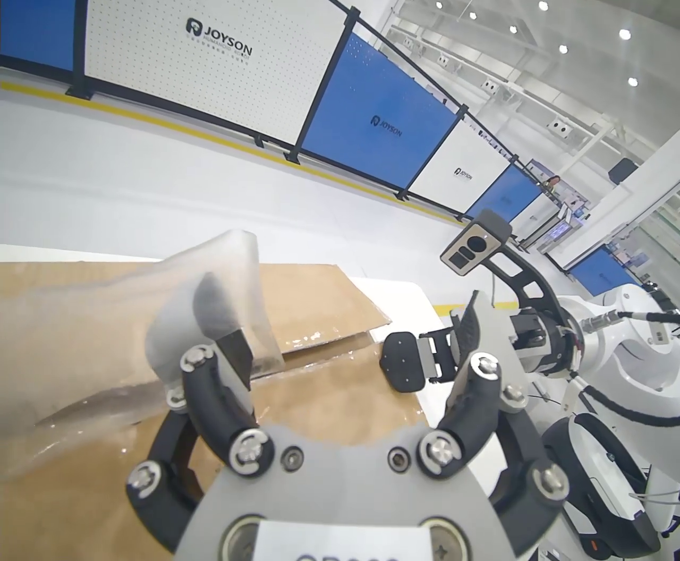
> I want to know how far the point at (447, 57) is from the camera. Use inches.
190.8
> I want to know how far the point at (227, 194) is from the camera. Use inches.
61.6
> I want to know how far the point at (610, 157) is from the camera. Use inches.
168.1
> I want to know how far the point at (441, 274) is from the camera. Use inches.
94.6
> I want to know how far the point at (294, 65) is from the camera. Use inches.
69.4
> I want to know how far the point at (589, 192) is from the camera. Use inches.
179.7
